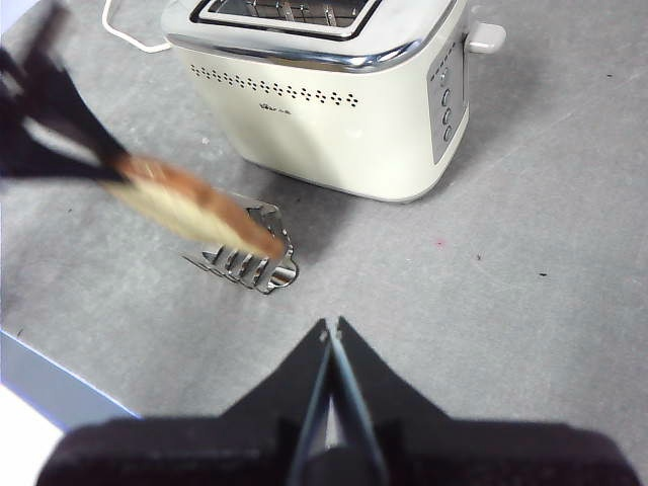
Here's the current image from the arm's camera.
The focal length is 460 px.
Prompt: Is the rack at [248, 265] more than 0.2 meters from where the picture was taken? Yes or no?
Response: yes

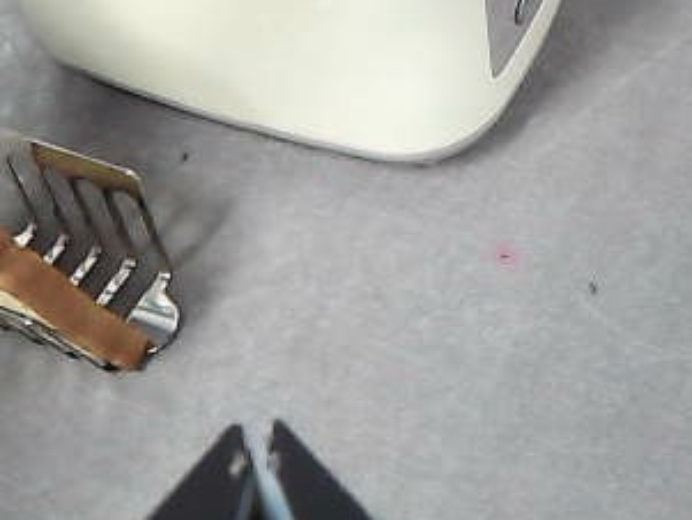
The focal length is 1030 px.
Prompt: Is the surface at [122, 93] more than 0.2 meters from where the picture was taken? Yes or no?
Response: yes

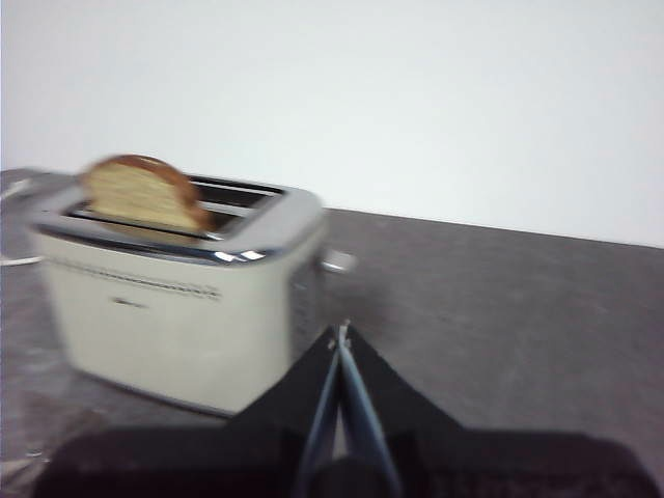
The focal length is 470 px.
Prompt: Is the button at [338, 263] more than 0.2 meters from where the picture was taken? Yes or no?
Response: yes

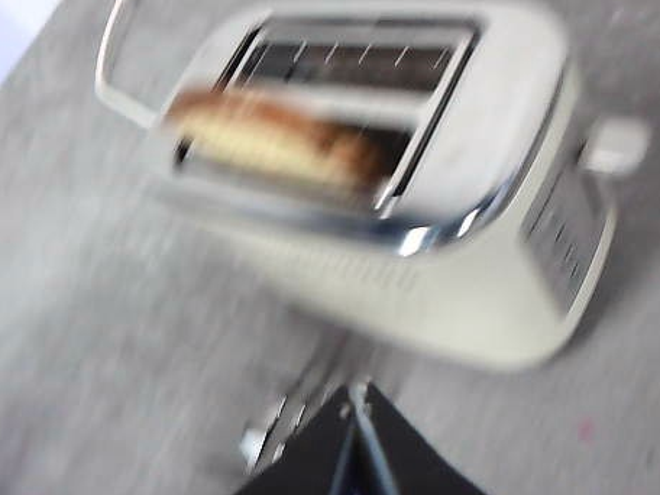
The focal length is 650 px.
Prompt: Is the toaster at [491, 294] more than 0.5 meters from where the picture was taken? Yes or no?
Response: no

